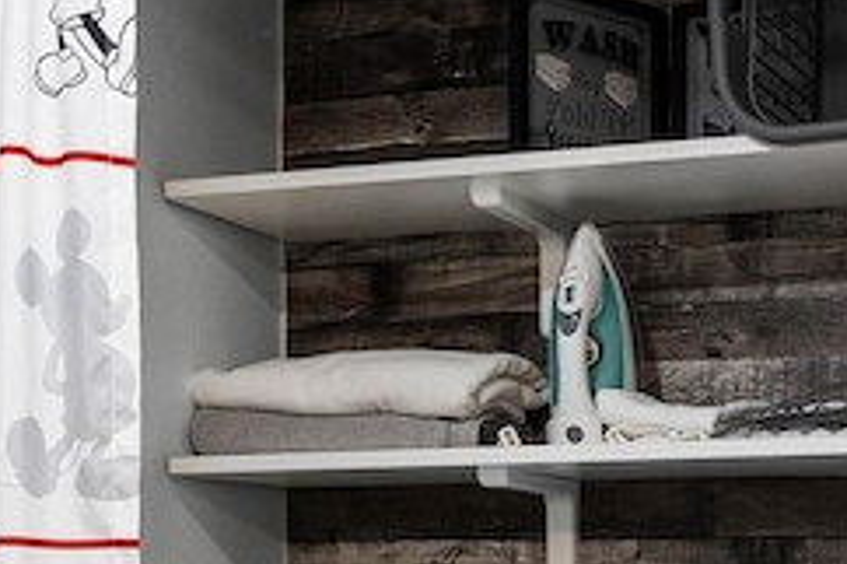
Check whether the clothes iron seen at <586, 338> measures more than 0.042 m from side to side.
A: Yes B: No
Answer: A
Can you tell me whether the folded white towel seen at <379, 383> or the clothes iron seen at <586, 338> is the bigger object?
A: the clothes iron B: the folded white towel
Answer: B
